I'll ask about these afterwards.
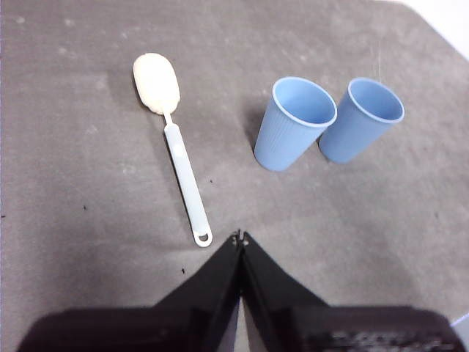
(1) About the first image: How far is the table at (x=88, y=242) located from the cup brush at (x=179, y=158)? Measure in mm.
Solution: That's roughly 133mm.
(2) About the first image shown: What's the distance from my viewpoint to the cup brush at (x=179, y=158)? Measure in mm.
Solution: The cup brush at (x=179, y=158) sits about 392mm away.
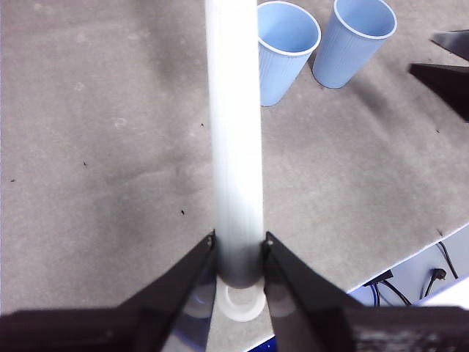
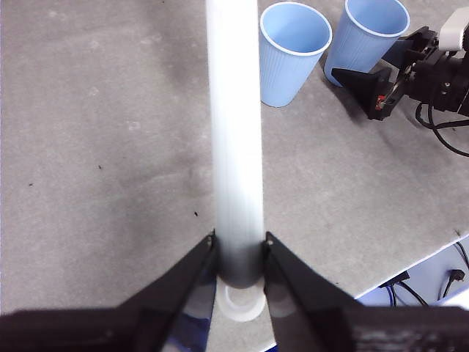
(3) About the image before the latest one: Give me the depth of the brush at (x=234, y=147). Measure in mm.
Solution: About 114mm from the camera.
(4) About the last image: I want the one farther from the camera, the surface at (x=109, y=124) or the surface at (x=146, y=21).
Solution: I'd go with the surface at (x=146, y=21).
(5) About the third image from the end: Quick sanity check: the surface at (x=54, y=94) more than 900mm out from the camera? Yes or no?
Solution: No.
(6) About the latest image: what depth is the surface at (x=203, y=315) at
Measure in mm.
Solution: Estimated at 106mm.
